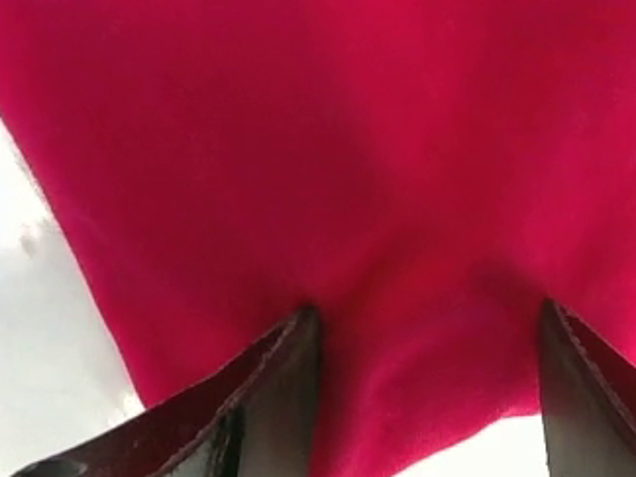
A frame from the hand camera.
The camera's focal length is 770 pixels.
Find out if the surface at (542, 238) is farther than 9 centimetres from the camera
yes
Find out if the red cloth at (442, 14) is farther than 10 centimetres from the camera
yes
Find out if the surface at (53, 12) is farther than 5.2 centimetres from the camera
yes
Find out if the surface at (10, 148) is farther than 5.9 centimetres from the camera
yes
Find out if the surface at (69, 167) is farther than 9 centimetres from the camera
yes
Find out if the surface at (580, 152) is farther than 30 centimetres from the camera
no
